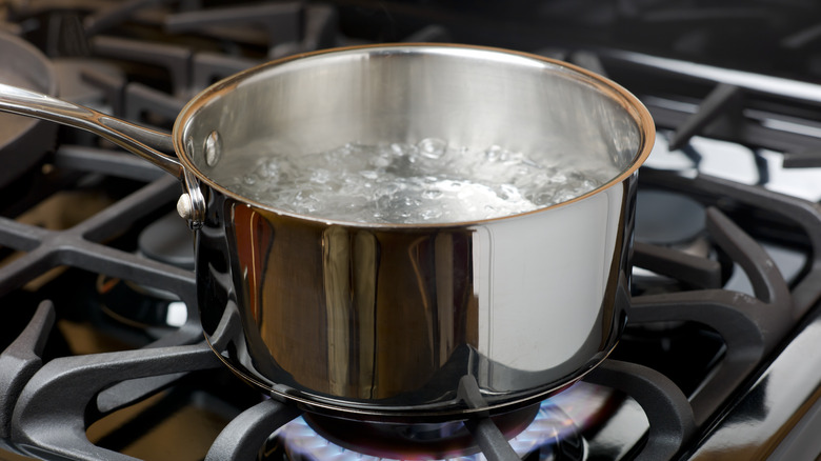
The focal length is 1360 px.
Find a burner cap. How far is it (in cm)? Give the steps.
Position in the image: (667, 218)
Edges: (636, 215), (704, 221)
Size in the image = sqrt((704 - 636)**2 + (221 - 215)**2) = 68 px
True size ~ 3.6 cm
Depth = focal length * true size / size in the image = 1360 * 3.6 / 68 = 72.0 cm
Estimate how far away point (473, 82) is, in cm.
66.5
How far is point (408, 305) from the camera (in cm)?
50.1
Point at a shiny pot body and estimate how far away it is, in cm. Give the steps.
Position in the image: (419, 273)
Edges: (200, 247), (629, 222)
Size in the image = sqrt((629 - 200)**2 + (247 - 222)**2) = 430 px
True size ~ 16.5 cm
Depth = focal length * true size / size in the image = 1360 * 16.5 / 430 = 52.2 cm
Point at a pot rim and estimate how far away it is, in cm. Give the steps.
Position in the image: (584, 73)
Edges: (172, 132), (652, 123)
Size in the image = sqrt((652 - 172)**2 + (132 - 123)**2) = 480 px
True size ~ 20.3 cm
Depth = focal length * true size / size in the image = 1360 * 20.3 / 480 = 57.5 cm
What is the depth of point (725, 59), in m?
0.85
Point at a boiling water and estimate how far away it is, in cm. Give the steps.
Position in the image: (403, 182)
Edges: (214, 179), (608, 179)
Size in the image = 608 - 214 = 394 px
True size ~ 19.1 cm
Depth = focal length * true size / size in the image = 1360 * 19.1 / 394 = 65.9 cm
